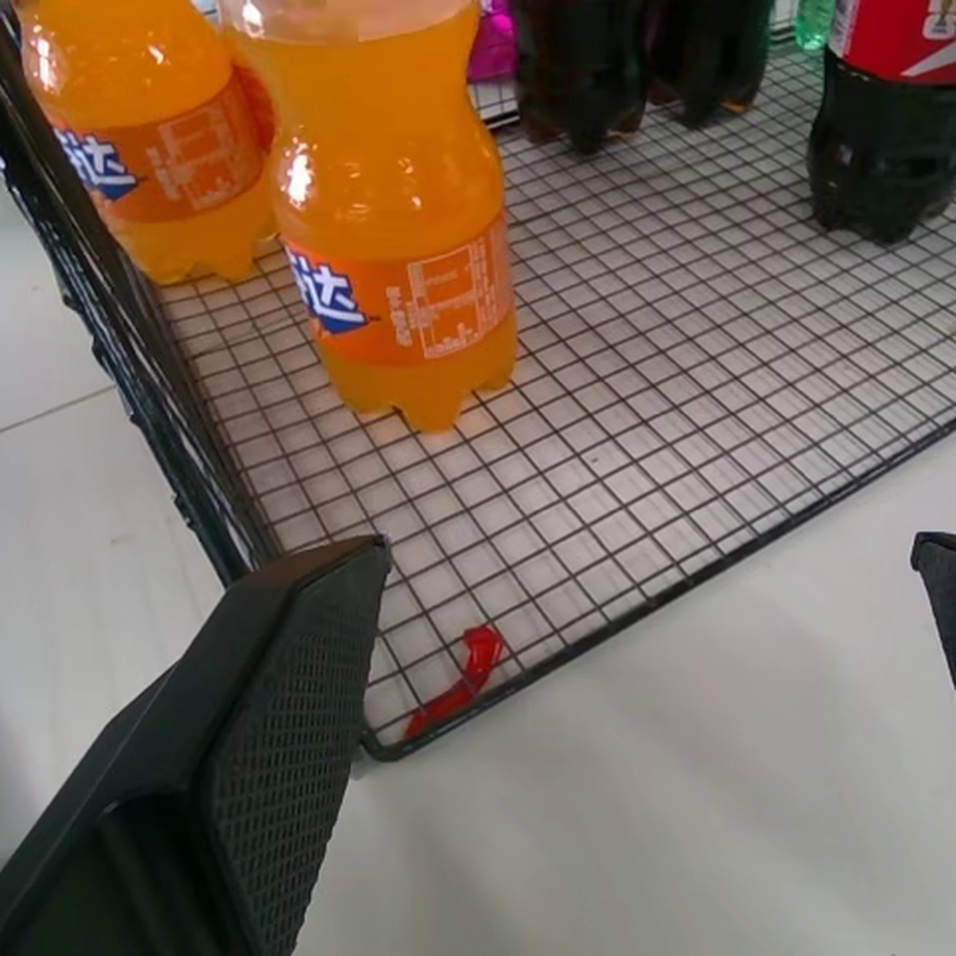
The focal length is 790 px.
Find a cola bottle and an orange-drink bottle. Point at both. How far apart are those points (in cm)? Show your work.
Cola bottle: at (911, 64), depth ~ 25.5 cm
Orange-drink bottle: at (389, 198), depth ~ 19.0 cm
Offset in the image plane ~ 17.0 cm
Depth offset = 25.5 - 19.0 = 6.5 cm
Total distance = sqrt(offset in the image plane**2 + depth offset**2) = sqrt(17.0**2 + 6.5**2) = 18.2 cm
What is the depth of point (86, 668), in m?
0.198
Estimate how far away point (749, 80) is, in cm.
36.0
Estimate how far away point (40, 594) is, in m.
0.212
